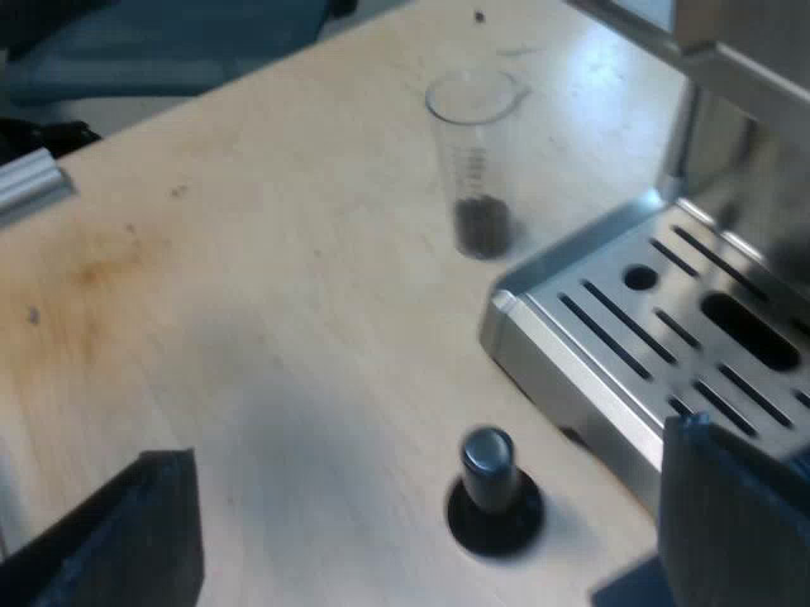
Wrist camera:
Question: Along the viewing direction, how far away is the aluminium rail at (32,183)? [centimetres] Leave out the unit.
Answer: 59.3

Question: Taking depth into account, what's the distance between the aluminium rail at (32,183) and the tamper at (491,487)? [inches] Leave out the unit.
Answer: 17.5

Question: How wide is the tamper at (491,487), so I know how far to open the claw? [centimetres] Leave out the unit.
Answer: 4.5

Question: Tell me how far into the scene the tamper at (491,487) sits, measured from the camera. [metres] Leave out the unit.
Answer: 0.351

